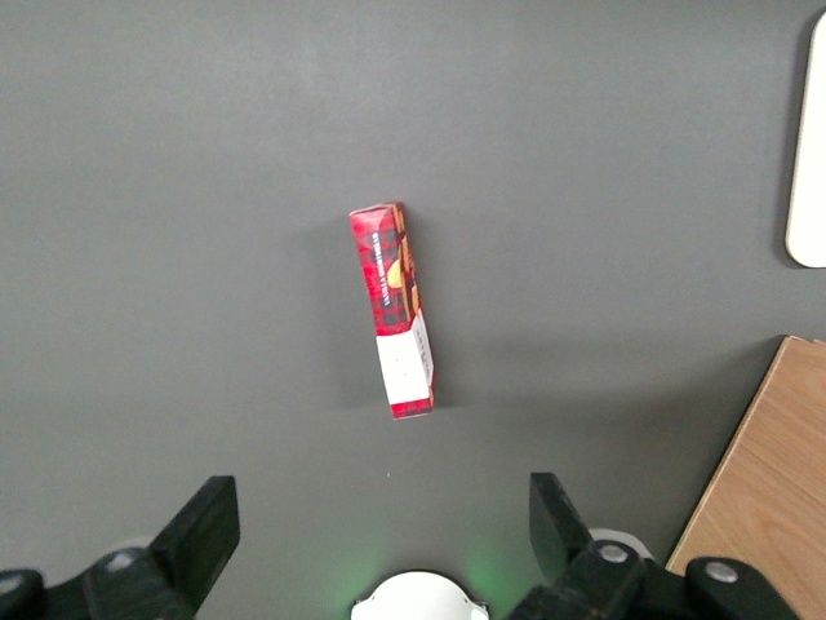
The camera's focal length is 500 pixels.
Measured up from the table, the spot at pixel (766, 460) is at 0.072 m.
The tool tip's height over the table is 0.426 m.
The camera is 0.571 m above the table.
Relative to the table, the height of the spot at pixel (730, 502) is 0.060 m.
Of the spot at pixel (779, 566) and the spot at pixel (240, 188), the spot at pixel (240, 188) is lower.
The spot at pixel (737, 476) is 0.050 m above the table.
